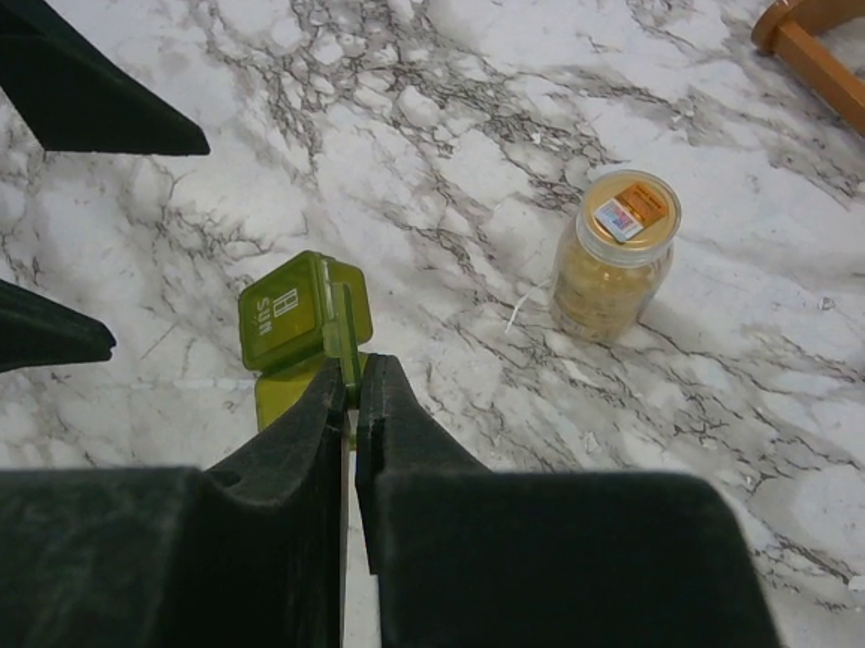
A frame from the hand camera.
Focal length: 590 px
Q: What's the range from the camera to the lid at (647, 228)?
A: 23.4 cm
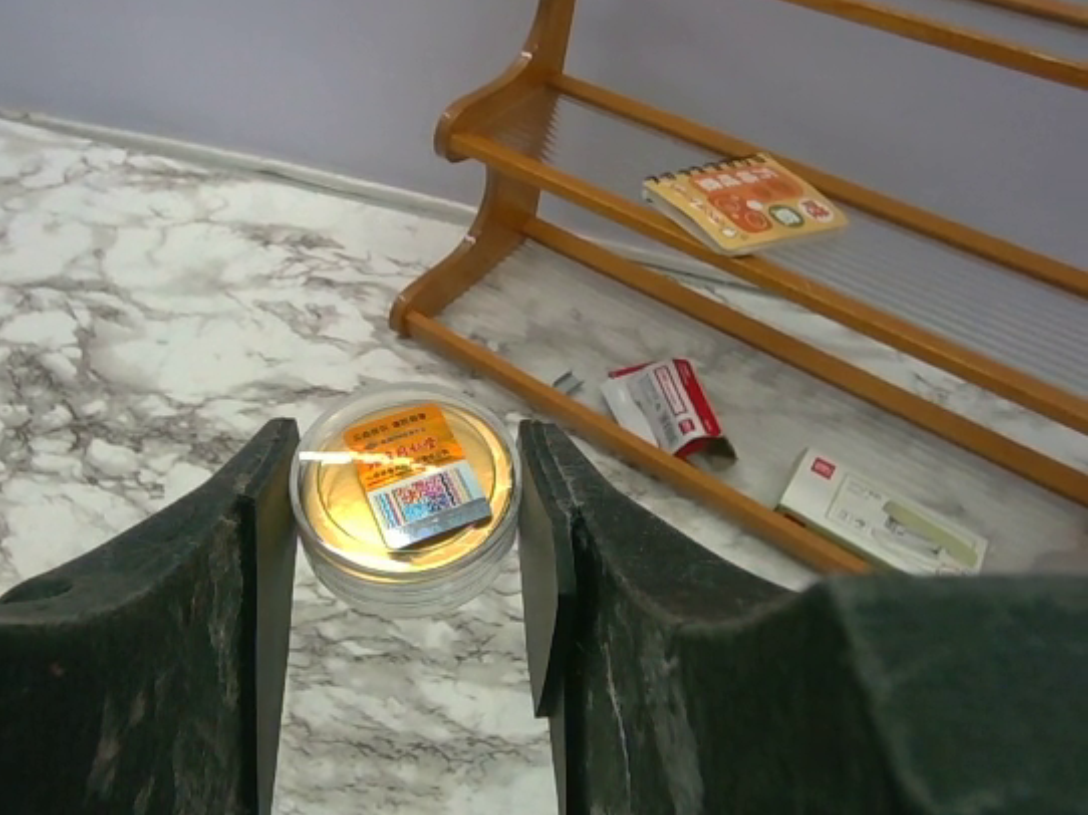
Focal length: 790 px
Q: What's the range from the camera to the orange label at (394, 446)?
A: 13.9 cm
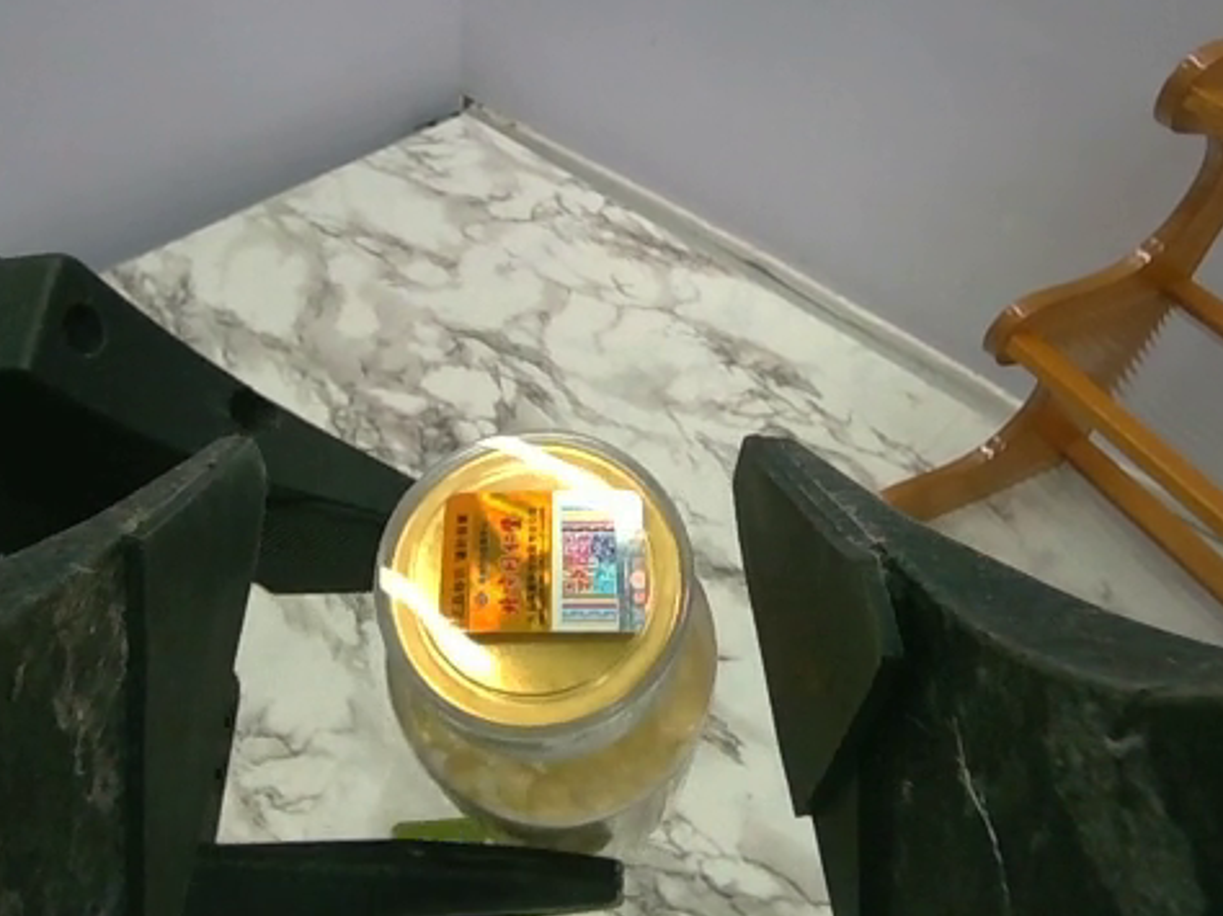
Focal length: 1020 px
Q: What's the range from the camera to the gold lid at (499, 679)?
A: 11.9 cm
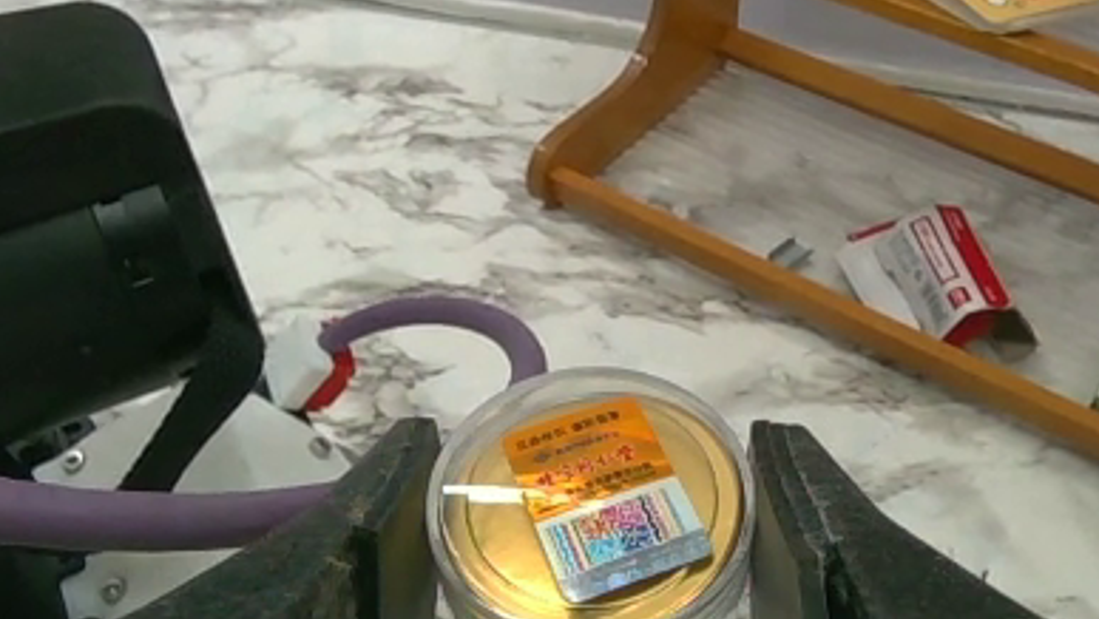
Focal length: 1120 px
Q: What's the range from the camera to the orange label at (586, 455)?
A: 13.8 cm
